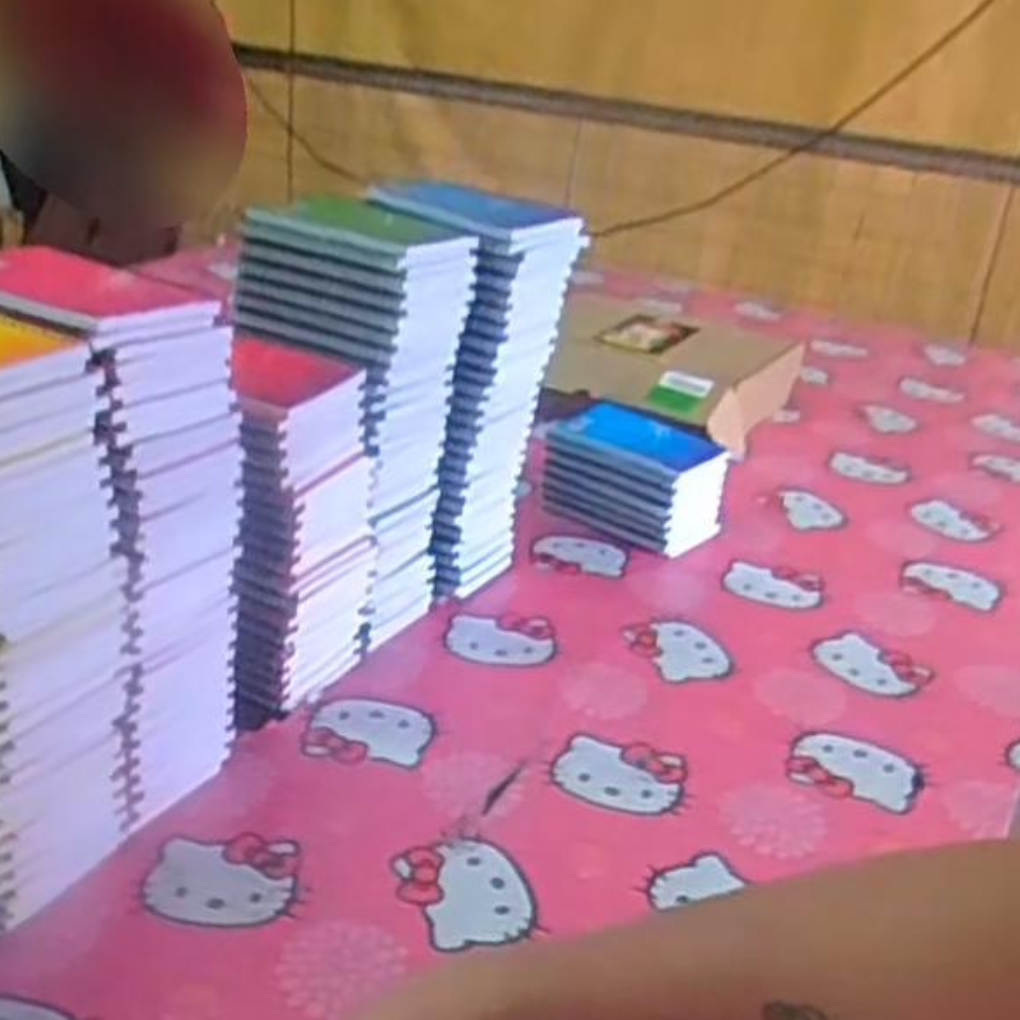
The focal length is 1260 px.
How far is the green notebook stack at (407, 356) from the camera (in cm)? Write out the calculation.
Edges: (422, 220), (367, 651)
Physical size ≈ 29.7 cm
Apparent size = √((422 - 367)² + (651 - 220)²) = 434 px
Distance from the camera = focal length × physical size / apparent size = 1260 × 29.7 / 434 = 86.2 cm
